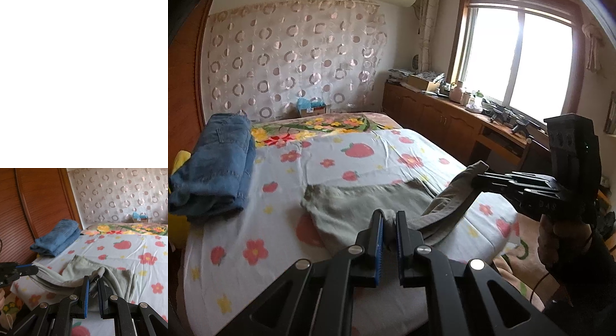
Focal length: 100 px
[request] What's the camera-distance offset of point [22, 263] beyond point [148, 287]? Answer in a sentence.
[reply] The depth offset of point [22, 263] relative to point [148, 287] is 66.3 cm.
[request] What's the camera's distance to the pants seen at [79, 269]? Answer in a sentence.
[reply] In camera coordinates, the pants seen at [79, 269] have a depth of 31.3 cm.
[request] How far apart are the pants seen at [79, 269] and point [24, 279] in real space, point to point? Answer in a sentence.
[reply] As the crow flies, the pants seen at [79, 269] to point [24, 279] is 27.4 cm.
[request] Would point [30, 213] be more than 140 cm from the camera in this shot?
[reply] no
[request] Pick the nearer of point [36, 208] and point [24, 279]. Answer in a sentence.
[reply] When point [36, 208] and point [24, 279] are compared by distance to the camera, the closer is point [24, 279].
